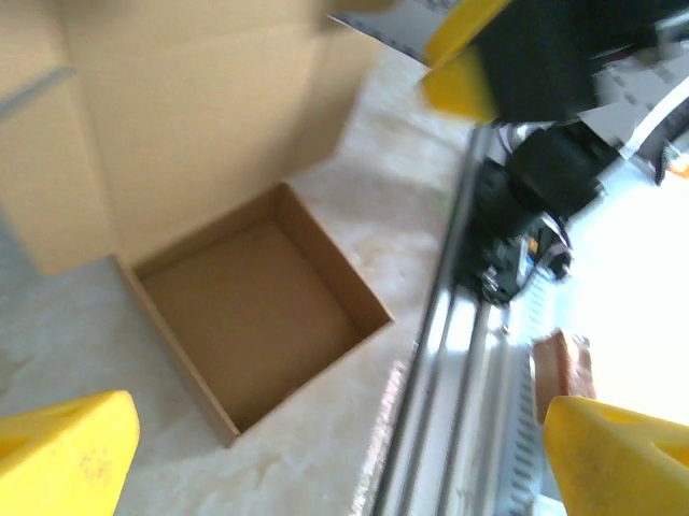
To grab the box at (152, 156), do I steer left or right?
left
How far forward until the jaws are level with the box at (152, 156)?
17.0 centimetres
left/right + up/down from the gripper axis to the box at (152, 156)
left: 10.7 centimetres, then up: 2.1 centimetres
